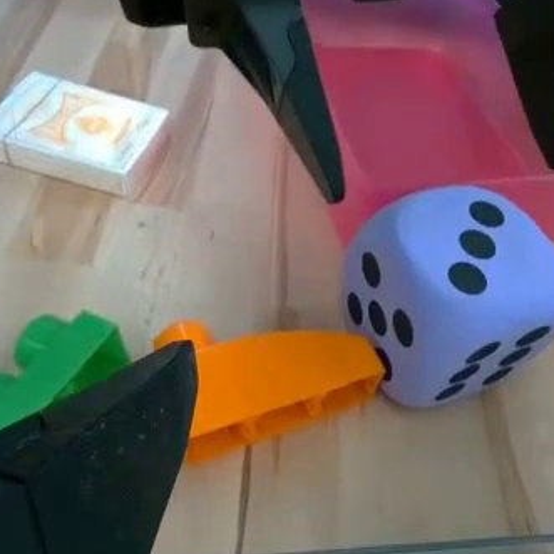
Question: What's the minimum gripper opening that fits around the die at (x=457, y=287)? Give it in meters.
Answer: 0.092

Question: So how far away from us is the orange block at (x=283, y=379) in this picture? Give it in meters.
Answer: 0.237

